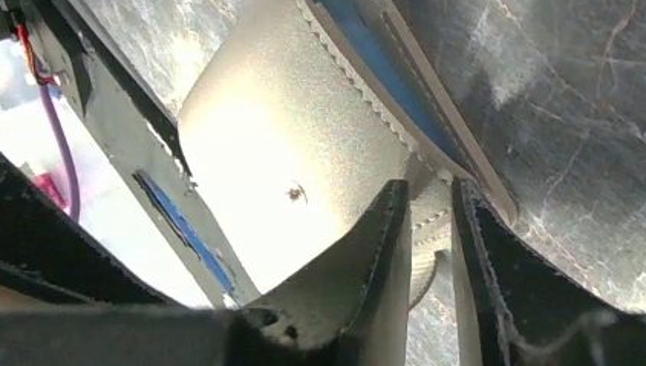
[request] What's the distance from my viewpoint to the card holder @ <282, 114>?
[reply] Around 171 millimetres
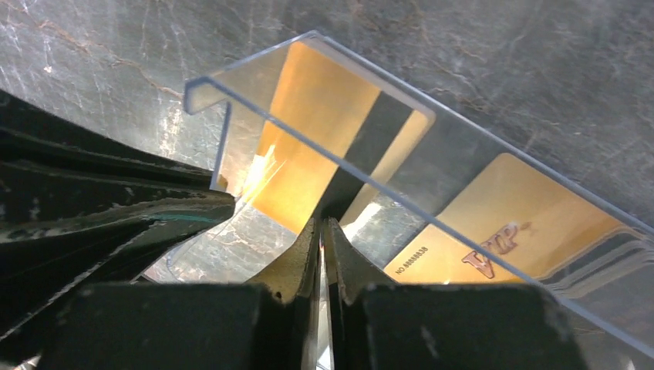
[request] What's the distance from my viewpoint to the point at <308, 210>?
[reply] Around 167 millimetres
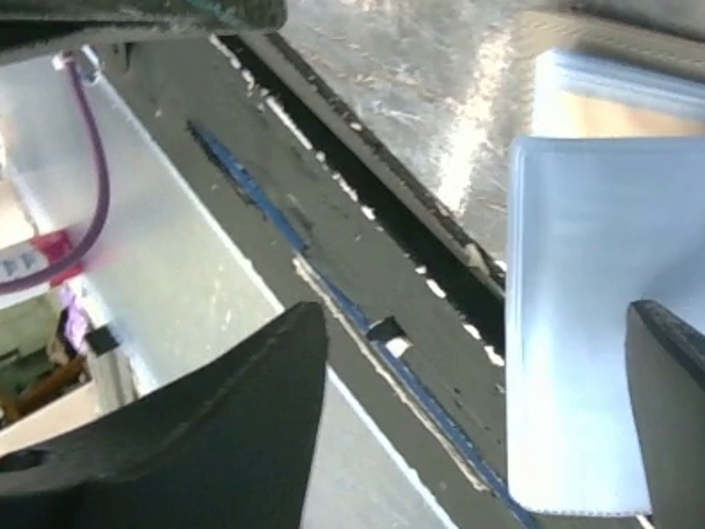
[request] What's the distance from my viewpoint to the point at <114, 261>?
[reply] Around 671 millimetres
